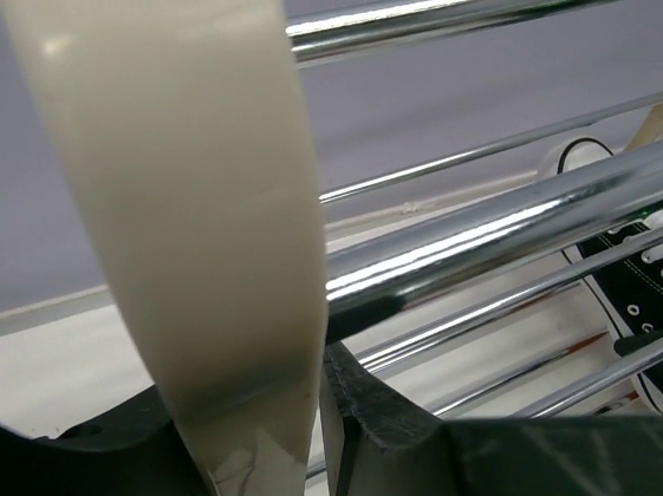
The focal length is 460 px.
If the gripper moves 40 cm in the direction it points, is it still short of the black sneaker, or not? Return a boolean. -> False
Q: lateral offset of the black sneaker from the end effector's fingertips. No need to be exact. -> Right by 28 cm.
